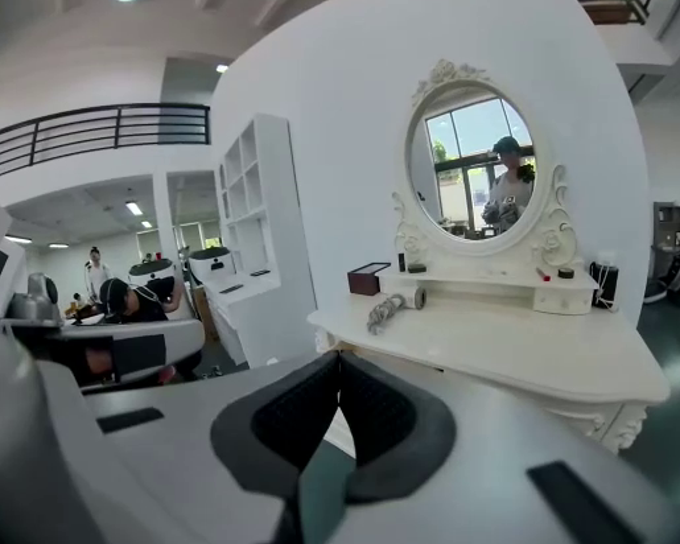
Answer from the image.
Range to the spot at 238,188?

1.52 m.

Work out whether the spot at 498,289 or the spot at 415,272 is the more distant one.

The spot at 415,272.

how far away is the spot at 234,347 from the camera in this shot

1.58 m.

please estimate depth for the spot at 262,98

1.30 m.

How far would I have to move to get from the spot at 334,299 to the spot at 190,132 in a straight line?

3.62 m.

